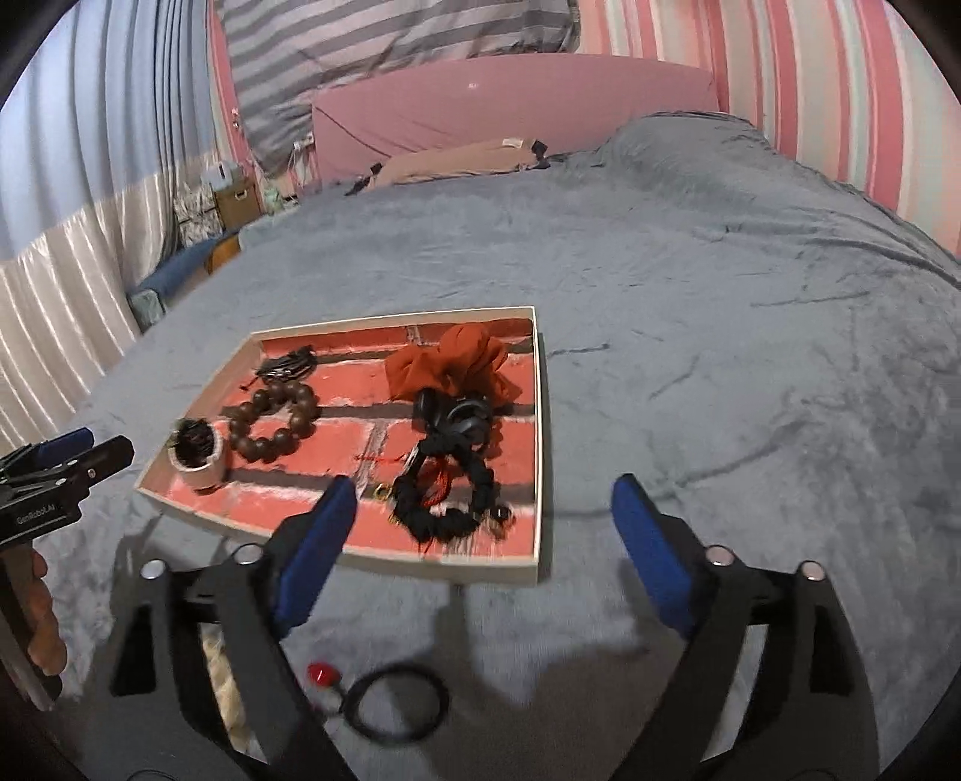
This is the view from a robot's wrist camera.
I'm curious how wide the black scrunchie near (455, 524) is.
About 2.4 in.

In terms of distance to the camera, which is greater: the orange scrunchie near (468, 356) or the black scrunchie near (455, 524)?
The orange scrunchie.

